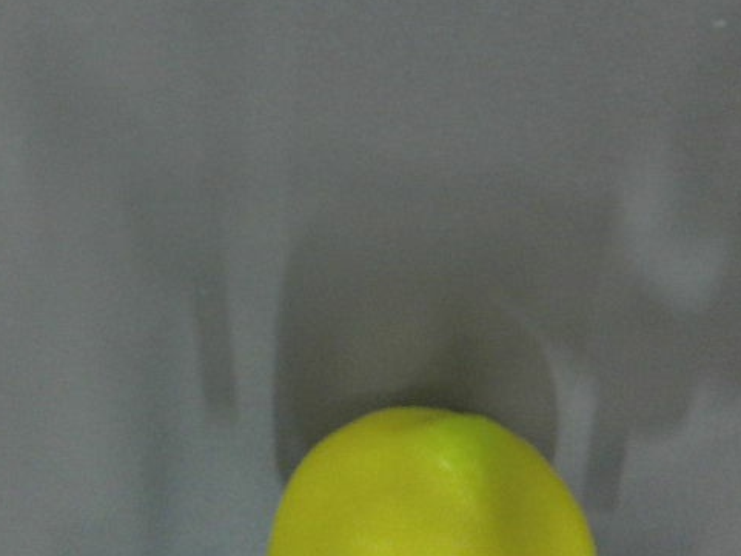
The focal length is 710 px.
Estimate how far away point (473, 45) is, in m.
0.128
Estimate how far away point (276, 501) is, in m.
0.171
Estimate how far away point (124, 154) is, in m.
0.143
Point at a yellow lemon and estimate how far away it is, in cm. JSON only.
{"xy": [416, 493], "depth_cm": 11.6}
